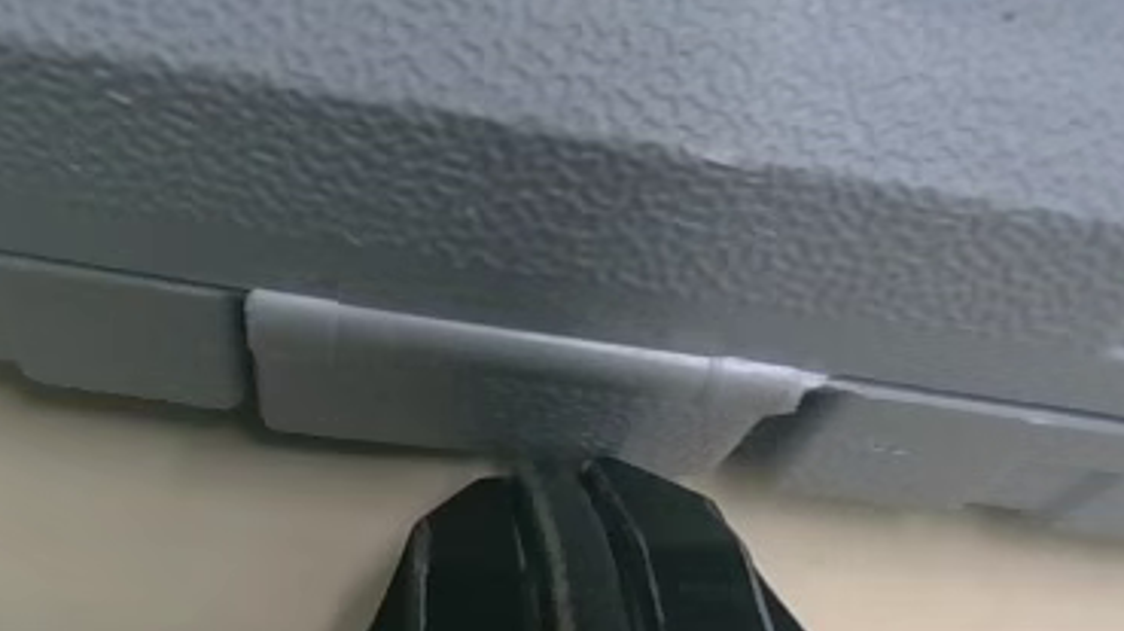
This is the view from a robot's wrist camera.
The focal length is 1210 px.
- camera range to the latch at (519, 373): 80 millimeters.
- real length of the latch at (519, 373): 35 millimeters.
